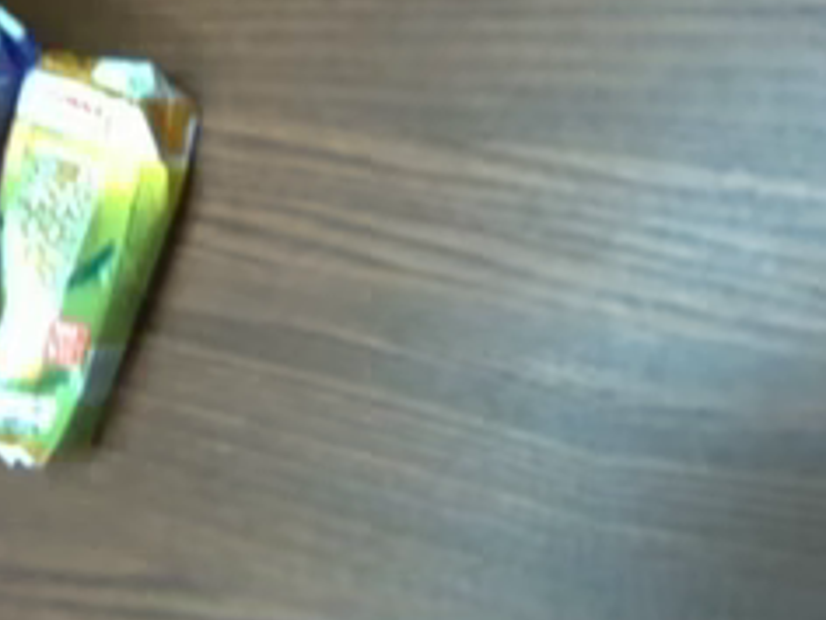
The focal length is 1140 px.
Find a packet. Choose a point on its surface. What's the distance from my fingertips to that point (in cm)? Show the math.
Where the fingertips would meet: pixel (357, 608), depth ≈ 9.5 cm
Packet: pixel (103, 113), depth ≈ 38.5 cm
Forward = object depth - fingertip depth = 38.5 - 9.5 = 29.0 cm
Right of the fingertips ≈ -8.7 cm
Down from the fingertips ≈ -6.1 cm
Total distance = √(forward² + right² + down²) = √(29.0² + (-8.7)² + (-6.1)²) = 30.9 cm
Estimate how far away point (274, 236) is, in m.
0.399
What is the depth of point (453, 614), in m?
0.362
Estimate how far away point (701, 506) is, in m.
0.340
